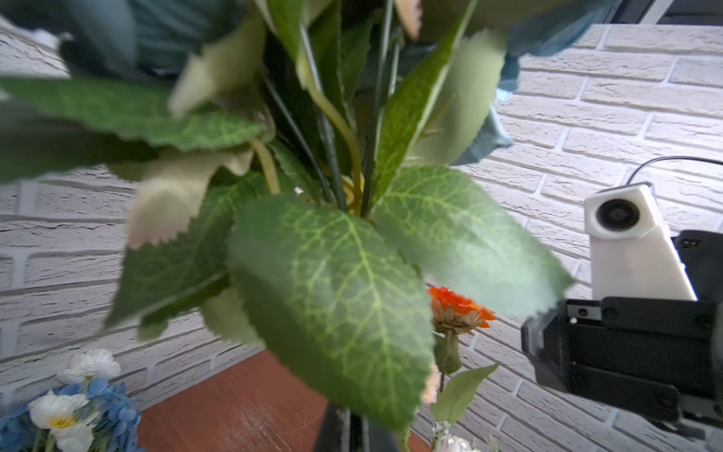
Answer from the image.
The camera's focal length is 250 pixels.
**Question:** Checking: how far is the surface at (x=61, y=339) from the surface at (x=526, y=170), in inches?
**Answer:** Looks like 35.1 inches.

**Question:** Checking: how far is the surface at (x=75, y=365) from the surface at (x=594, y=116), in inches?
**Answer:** Looks like 39.6 inches.

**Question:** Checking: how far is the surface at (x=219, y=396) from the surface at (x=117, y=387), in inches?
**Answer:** Looks like 8.2 inches.

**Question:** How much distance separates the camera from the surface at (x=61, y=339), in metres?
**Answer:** Depth: 0.375 metres.

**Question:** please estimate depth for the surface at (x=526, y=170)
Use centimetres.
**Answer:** Its depth is about 57.6 centimetres.

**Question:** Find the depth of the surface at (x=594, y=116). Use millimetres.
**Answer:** That's 518 millimetres.

